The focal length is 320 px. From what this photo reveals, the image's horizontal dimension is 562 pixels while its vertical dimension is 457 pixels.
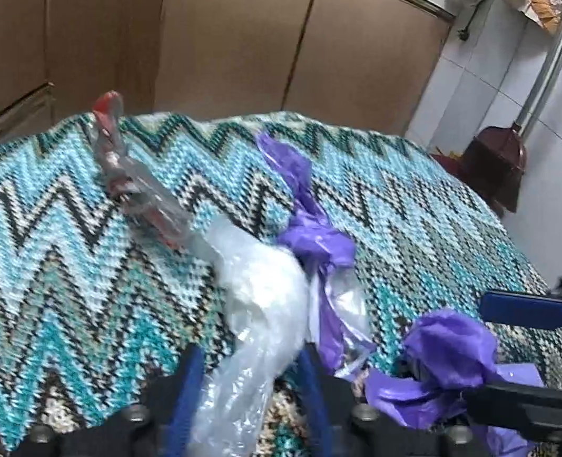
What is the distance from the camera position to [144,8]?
0.679 metres

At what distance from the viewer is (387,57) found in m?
0.917

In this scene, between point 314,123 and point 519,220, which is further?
point 519,220

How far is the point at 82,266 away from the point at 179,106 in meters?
1.050

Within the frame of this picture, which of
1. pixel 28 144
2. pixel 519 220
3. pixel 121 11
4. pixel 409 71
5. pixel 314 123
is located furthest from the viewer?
pixel 409 71

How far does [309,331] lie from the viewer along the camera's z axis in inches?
4.90

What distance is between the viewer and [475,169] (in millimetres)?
704

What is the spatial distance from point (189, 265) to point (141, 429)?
0.094 metres

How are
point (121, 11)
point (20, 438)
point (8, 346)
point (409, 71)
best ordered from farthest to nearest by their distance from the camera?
point (409, 71) → point (121, 11) → point (8, 346) → point (20, 438)

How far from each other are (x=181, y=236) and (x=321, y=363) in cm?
7.9

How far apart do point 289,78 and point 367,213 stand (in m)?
0.899

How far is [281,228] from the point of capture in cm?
18.9

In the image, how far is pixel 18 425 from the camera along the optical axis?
71 millimetres

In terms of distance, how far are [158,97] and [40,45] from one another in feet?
2.274

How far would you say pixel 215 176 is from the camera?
0.207 metres

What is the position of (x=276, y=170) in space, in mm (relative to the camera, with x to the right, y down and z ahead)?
(-3, -42, 230)

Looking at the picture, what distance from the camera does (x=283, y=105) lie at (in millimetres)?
1053

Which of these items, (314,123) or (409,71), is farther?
(409,71)

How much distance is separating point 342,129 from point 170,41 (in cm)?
86.4

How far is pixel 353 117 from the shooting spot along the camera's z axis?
1.071 m

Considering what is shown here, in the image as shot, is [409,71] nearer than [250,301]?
No

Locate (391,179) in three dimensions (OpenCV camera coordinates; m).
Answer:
(0.099, -0.045, 0.279)

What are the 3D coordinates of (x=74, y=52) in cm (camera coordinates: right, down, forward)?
(-37.3, -34.9, 45.3)
